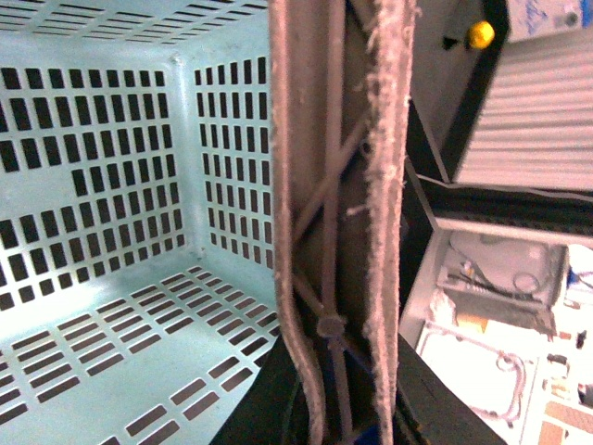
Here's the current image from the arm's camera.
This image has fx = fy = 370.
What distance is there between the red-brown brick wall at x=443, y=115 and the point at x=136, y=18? No red-brown brick wall visible.
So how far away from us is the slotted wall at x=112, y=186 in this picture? 309 millimetres.
